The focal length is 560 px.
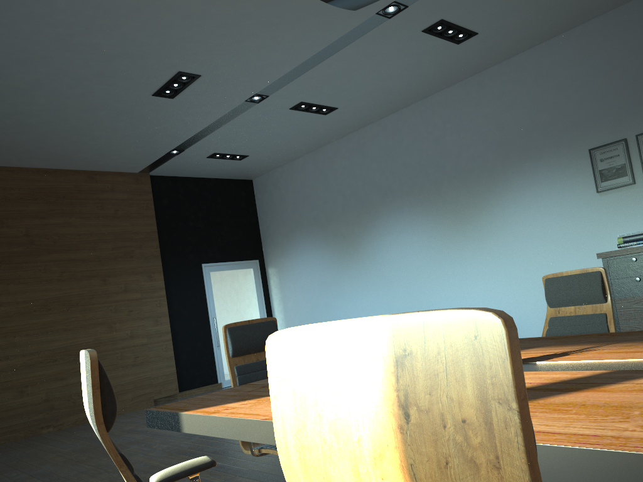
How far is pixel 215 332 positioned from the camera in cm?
960

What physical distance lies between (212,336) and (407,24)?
6.08 metres

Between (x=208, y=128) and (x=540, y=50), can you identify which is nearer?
(x=540, y=50)

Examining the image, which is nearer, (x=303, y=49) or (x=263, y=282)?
(x=303, y=49)

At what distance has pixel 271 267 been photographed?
1040 centimetres

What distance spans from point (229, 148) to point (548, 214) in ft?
15.3

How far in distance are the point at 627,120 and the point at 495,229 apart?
1.88 meters

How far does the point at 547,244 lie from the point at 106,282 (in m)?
6.20

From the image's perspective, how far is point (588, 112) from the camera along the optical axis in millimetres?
6026

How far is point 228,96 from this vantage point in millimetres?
6504

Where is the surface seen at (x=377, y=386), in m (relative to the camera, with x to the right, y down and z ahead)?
(0.07, 0.14, 0.65)

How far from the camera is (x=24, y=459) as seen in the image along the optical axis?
597 centimetres

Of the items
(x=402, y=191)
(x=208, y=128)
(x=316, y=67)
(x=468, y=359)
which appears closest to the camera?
(x=468, y=359)

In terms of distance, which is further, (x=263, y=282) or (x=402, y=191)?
(x=263, y=282)

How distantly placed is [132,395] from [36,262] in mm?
2376

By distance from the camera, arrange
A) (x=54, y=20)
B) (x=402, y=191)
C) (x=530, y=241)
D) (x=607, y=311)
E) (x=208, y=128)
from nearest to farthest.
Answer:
(x=607, y=311) → (x=54, y=20) → (x=530, y=241) → (x=208, y=128) → (x=402, y=191)

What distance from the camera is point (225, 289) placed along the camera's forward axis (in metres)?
9.90

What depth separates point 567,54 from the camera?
615 centimetres

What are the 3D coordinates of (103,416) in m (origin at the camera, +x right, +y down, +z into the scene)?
(-0.54, 0.37, 1.37)

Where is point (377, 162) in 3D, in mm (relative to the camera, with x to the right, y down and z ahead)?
(838, -1549, 8292)

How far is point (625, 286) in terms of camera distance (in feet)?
17.0

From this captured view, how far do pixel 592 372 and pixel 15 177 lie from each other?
806 centimetres

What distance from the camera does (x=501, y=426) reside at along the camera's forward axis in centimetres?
54
